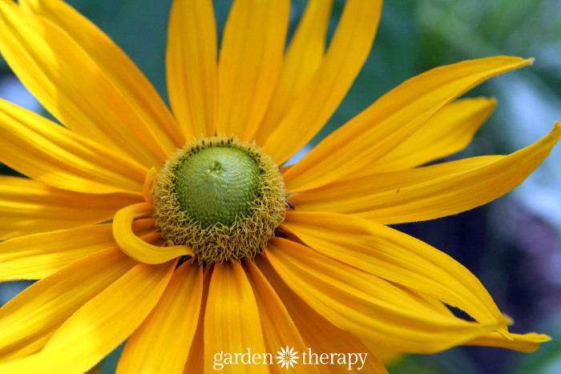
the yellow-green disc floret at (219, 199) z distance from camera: 15 cm
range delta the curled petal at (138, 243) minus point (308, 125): -2 cm
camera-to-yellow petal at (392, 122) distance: 15 cm
